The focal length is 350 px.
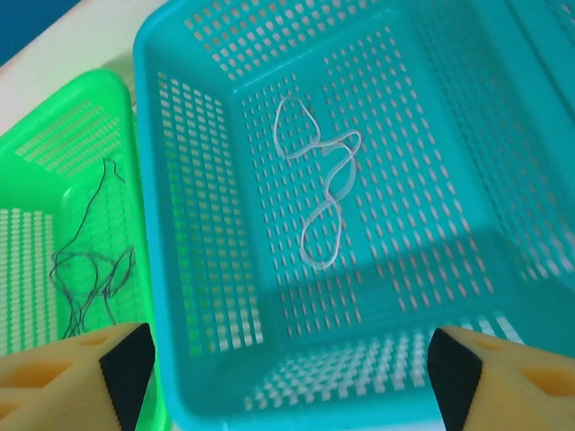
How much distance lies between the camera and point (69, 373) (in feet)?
0.218

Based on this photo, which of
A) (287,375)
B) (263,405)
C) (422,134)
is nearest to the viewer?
(263,405)

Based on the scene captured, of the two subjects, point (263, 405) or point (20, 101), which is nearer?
point (263, 405)

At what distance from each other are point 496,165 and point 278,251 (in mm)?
185

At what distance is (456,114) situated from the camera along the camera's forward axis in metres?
0.261

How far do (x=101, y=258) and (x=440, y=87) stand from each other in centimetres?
40.8

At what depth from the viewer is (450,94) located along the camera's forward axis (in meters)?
0.262

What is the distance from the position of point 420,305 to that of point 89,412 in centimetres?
24.3

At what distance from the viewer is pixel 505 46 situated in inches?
7.10

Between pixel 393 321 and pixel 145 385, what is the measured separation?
0.218 metres

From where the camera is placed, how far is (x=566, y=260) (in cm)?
17.4

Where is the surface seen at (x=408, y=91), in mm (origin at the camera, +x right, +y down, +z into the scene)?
(105, -107, 302)

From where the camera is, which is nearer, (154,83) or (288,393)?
(288,393)

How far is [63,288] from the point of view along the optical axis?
439 millimetres

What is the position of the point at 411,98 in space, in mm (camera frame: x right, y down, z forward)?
(107, -100, 299)

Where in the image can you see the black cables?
(90, 269)

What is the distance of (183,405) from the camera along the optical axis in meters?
0.223

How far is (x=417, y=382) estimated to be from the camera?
0.575ft
